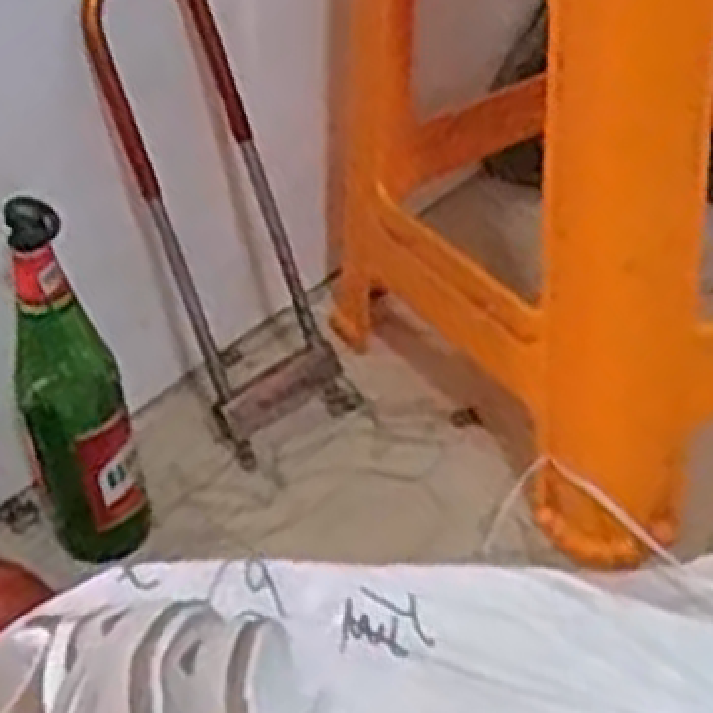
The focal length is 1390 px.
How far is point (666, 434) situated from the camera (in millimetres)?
941

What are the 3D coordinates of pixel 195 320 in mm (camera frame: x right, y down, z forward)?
(-128, -29, 1099)

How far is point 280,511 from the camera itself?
3.400 feet

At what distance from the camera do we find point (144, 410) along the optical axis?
43.72 inches

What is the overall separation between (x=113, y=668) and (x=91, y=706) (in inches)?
0.73

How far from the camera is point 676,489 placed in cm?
96.8

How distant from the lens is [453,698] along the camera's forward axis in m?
0.755

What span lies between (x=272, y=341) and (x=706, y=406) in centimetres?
38.9

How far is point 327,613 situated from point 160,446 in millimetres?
302

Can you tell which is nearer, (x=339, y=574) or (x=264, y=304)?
(x=339, y=574)

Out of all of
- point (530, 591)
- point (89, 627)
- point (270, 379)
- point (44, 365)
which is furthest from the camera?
point (270, 379)

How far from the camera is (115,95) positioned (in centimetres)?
99.8

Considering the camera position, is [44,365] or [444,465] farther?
[444,465]

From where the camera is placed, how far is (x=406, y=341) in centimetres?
118.0

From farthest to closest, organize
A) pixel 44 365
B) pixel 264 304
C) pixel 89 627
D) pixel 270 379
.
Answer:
1. pixel 264 304
2. pixel 270 379
3. pixel 44 365
4. pixel 89 627

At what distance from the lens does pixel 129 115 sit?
3.293ft

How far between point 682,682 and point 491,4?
1.895 ft

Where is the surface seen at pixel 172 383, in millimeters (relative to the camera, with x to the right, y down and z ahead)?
(-148, 21, 1108)

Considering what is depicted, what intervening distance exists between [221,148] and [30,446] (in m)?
0.266

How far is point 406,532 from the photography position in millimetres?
1015

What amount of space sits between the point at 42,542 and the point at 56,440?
0.295 feet

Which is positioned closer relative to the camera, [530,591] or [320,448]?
[530,591]

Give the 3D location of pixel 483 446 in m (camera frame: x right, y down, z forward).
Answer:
(0.097, 0.069, 1.085)
